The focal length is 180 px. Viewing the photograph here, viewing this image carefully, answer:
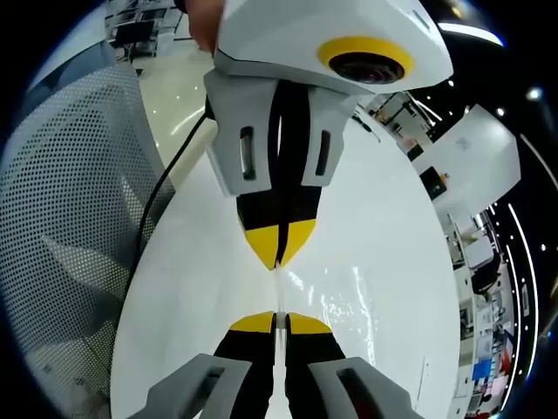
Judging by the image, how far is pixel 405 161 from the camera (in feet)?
3.526

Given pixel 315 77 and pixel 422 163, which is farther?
pixel 422 163

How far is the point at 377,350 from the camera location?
0.713 ft

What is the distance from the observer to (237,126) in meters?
0.080

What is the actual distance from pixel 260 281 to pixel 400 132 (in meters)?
5.569

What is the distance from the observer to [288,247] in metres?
0.135

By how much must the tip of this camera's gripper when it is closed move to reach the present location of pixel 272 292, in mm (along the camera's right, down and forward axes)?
(-19, 24, 69)

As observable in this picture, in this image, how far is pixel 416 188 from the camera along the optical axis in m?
0.838

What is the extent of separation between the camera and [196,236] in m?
0.187

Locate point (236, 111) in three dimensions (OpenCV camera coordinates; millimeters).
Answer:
(-20, -53, 74)

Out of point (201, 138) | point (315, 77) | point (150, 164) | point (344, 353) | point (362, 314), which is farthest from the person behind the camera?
point (201, 138)

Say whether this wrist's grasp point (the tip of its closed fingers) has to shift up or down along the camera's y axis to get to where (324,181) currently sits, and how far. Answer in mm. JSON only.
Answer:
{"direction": "up", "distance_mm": 83}

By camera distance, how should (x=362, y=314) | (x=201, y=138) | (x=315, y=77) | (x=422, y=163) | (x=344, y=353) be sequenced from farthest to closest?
(x=422, y=163), (x=201, y=138), (x=362, y=314), (x=344, y=353), (x=315, y=77)

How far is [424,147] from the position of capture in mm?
2039

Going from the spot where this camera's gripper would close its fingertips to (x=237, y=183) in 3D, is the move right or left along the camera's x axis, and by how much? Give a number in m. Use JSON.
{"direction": "left", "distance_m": 0.034}

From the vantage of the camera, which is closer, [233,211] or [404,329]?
[233,211]

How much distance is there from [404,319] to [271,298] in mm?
311

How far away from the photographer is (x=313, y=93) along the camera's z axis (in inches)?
3.10

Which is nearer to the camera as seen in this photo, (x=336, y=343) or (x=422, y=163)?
(x=336, y=343)

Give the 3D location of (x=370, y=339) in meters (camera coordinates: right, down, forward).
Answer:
(0.143, 0.184, 0.223)

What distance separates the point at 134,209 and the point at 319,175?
186mm

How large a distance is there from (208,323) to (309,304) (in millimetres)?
122

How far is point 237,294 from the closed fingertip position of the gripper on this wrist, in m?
0.077

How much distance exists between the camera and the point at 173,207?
0.188 m

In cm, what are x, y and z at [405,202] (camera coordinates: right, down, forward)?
(48.1, -7.5, 58.1)

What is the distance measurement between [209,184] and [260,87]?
6.99 inches

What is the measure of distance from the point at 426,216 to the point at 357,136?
525 mm
